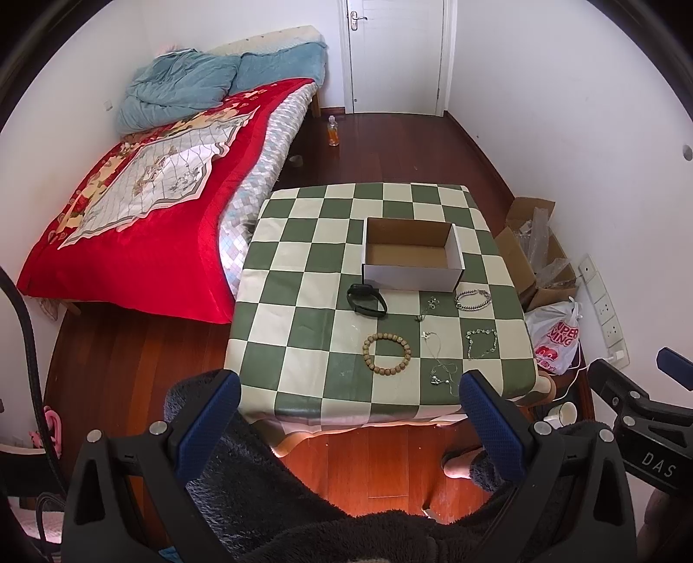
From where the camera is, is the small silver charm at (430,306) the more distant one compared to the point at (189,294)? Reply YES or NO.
NO

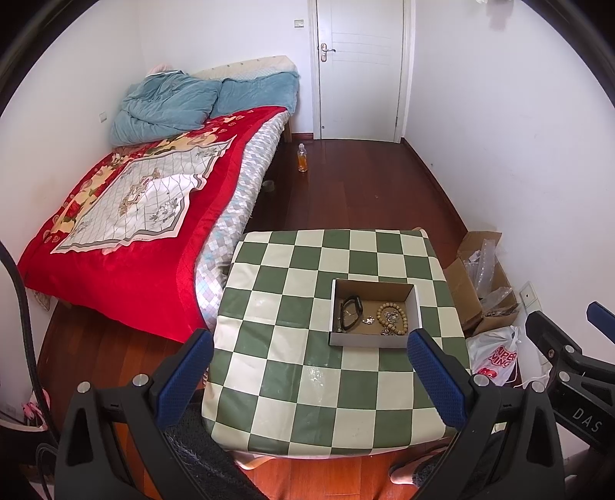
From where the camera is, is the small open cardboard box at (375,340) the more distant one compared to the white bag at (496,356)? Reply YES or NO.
NO

